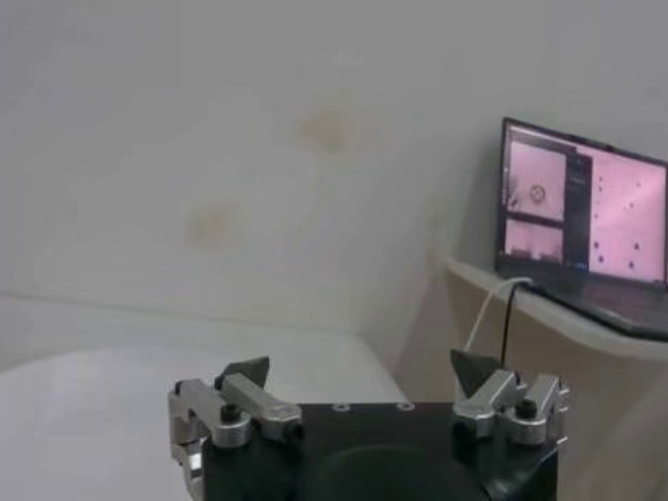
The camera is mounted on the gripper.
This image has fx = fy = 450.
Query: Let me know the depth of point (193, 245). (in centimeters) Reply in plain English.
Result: About 68.3 cm.
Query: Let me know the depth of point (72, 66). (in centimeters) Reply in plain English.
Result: About 61.2 cm.
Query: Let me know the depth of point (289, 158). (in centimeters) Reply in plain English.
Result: About 69.5 cm.
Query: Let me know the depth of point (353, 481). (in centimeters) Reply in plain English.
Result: About 12.3 cm.
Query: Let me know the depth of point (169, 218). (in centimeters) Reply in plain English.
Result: About 66.8 cm.
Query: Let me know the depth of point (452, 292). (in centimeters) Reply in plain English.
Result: About 80.0 cm.
